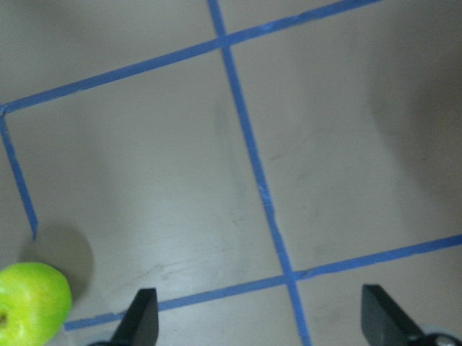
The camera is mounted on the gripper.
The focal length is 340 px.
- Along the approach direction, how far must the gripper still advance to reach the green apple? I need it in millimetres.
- The green apple lies ahead of the gripper tips, along the gripper axis, by 134 millimetres.
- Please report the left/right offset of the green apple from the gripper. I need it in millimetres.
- The left/right displacement of the green apple relative to the tool tip is 189 millimetres left.
